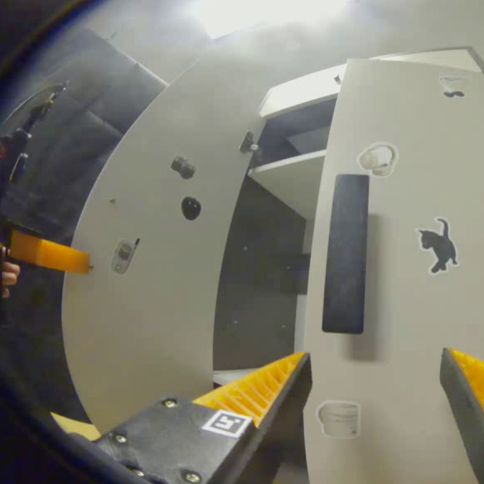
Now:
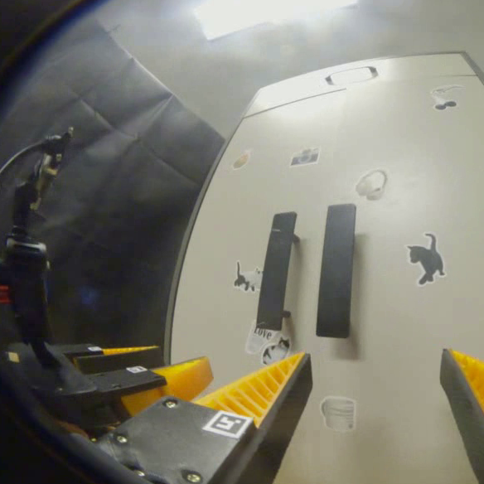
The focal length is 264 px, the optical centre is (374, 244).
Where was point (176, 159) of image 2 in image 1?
hidden
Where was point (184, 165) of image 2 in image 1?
hidden
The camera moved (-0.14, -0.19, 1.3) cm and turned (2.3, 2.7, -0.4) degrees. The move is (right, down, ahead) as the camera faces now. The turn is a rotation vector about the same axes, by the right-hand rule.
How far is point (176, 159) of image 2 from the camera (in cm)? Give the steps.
Match in image 1: hidden, so can't triangulate
Estimated depth: about 70.2 cm
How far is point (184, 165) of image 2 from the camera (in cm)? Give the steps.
Match in image 1: hidden, so can't triangulate
Estimated depth: about 74.2 cm
